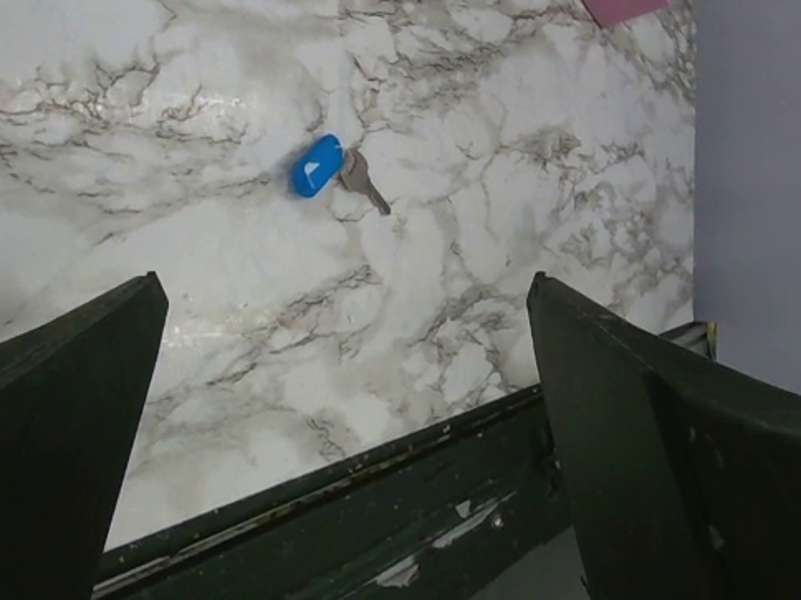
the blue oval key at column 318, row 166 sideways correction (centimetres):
left 2
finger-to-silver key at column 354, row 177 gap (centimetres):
25
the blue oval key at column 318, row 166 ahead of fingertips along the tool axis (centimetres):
17
